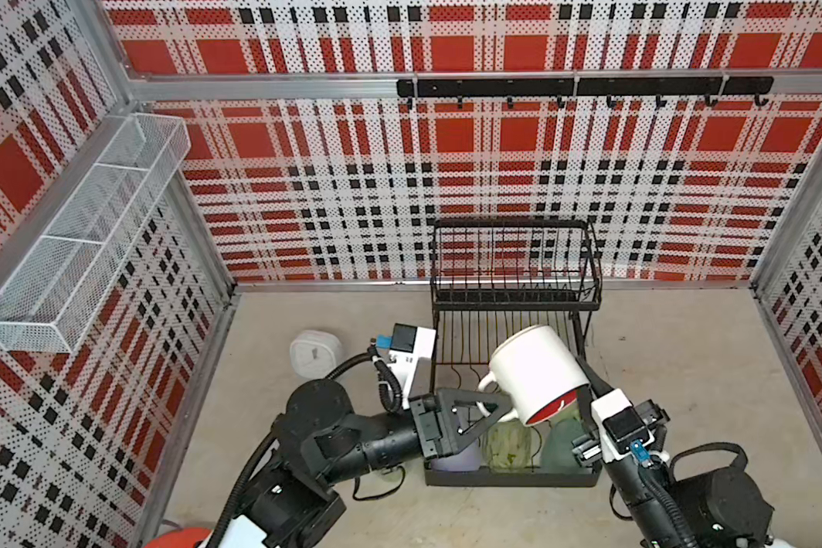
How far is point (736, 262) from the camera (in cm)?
123.2
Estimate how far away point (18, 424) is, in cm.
71.1
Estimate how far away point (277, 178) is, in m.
1.077
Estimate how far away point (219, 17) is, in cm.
84.7
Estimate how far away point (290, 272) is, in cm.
126.8
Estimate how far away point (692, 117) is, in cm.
98.5
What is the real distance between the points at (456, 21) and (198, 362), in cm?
81.2
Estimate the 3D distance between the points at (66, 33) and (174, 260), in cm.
40.2
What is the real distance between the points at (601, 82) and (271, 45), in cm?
52.3
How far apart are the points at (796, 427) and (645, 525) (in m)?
0.622
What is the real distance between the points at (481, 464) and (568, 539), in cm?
17.7
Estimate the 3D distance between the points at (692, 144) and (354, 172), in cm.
62.5
